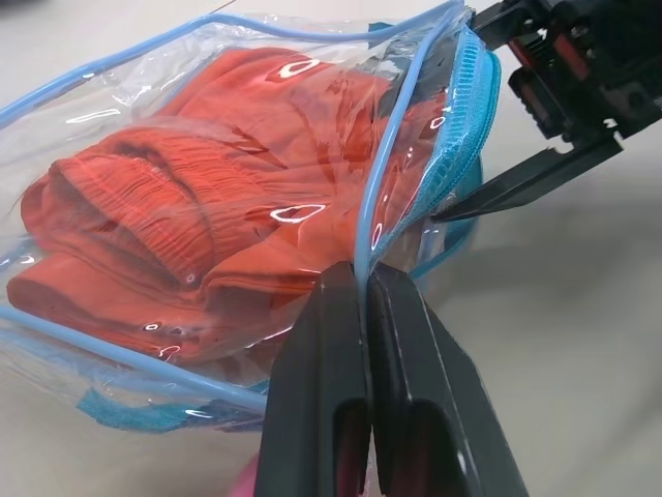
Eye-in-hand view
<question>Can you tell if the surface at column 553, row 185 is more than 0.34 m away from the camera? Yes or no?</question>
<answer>no</answer>
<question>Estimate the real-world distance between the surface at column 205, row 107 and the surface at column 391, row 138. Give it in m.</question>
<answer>Close to 0.113 m.</answer>
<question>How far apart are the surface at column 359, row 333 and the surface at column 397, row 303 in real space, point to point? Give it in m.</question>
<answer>My estimate is 0.010 m.</answer>
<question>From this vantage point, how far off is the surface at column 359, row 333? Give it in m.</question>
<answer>Somewhere near 0.068 m.</answer>
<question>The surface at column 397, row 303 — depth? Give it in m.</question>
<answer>Somewhere near 0.073 m.</answer>
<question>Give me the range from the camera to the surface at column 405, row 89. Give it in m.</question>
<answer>The surface at column 405, row 89 sits about 0.122 m away.</answer>
